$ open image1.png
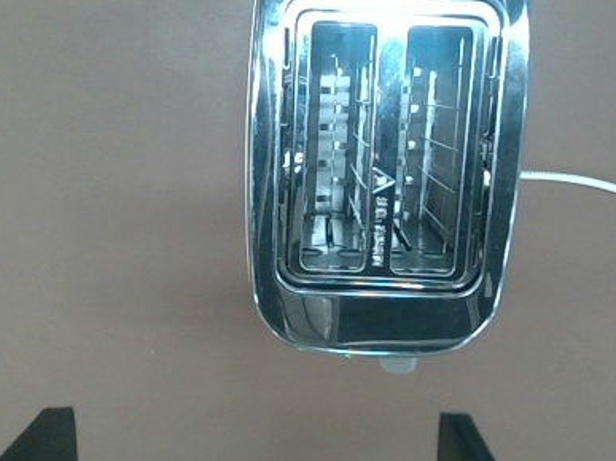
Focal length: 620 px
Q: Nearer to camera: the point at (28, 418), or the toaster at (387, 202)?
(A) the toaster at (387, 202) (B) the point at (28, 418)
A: (A)
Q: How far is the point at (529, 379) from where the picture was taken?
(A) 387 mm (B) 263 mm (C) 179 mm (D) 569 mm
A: (D)
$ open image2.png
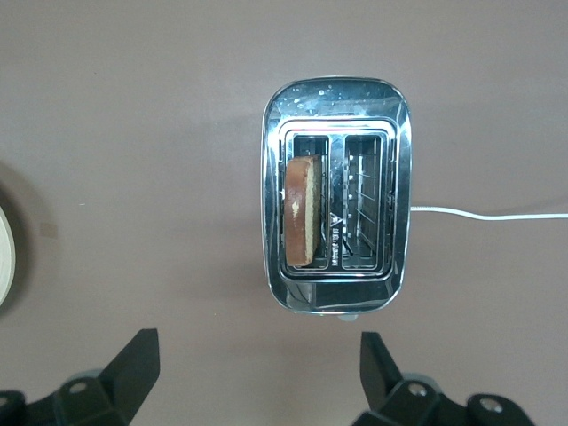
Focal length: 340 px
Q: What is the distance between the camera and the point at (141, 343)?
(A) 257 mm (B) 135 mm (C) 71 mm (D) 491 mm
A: (B)
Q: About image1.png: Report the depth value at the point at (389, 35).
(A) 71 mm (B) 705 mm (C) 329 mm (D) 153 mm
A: (C)
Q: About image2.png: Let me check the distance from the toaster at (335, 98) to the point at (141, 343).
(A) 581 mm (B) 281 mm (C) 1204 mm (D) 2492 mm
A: (B)
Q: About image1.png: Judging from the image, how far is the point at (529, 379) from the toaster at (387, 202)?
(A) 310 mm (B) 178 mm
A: (A)
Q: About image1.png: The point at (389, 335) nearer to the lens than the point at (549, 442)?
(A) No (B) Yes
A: (B)
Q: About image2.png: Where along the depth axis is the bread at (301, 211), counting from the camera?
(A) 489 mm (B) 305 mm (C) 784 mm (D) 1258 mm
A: (B)
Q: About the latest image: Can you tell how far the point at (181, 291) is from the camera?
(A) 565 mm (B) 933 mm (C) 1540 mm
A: (A)
